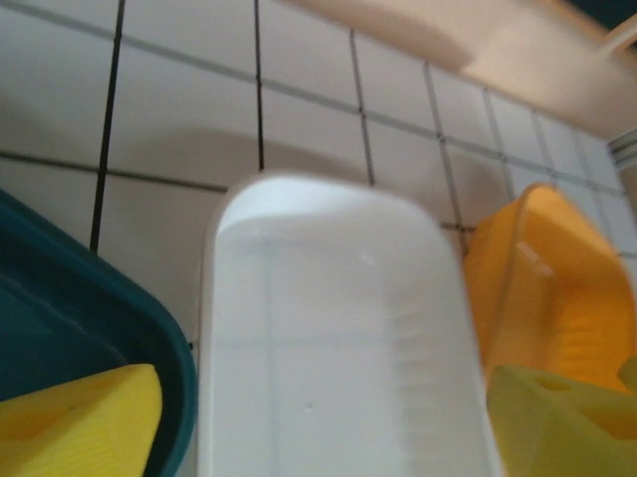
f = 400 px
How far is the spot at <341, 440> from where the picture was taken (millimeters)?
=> About 241 mm
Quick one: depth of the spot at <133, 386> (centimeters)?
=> About 8.1 cm
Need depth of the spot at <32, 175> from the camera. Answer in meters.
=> About 0.207 m
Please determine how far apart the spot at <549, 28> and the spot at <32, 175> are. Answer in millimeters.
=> About 493 mm
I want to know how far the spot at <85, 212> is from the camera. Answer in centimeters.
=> About 21.4 cm
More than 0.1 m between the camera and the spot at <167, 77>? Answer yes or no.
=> Yes
